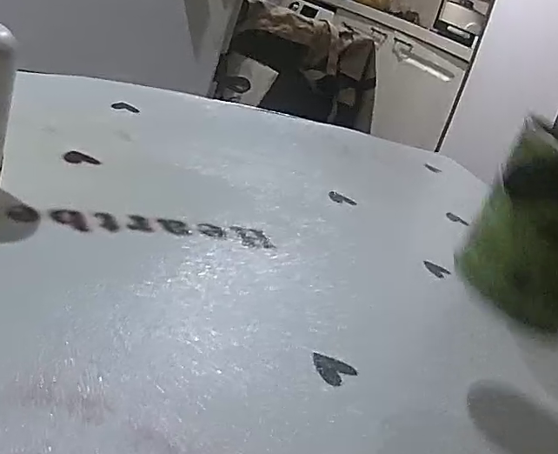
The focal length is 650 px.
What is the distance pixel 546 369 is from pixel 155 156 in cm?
33.5

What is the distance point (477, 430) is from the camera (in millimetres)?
316

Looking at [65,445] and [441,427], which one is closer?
[65,445]

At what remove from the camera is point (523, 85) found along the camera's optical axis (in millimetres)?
1956

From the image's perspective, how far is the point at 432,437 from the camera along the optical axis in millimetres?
295

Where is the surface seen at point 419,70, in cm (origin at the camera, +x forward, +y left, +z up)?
(238.3, -54.3, 59.4)

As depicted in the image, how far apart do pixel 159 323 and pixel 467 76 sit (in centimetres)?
209.2

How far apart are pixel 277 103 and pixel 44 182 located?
1163mm

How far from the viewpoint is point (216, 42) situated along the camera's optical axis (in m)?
1.348

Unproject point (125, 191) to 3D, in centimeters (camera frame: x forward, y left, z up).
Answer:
(42.6, 10.1, 2.4)

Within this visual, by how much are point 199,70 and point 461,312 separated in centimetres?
103.5

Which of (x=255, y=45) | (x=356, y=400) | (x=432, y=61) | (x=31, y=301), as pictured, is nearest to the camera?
(x=31, y=301)

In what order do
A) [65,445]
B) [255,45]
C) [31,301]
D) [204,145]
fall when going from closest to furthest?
[65,445] < [31,301] < [204,145] < [255,45]

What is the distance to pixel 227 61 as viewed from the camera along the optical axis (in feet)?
4.770

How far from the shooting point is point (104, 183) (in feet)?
1.404

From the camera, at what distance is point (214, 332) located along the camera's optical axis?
1.012 ft

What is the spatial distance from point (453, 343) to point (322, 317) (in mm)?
95

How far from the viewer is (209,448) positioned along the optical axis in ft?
0.769

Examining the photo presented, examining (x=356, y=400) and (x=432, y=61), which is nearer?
(x=356, y=400)

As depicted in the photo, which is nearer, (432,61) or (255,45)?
(255,45)

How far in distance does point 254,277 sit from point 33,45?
3.280 ft

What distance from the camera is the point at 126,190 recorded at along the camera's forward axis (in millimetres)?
432

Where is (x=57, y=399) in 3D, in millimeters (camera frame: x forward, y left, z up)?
(227, 82, -64)
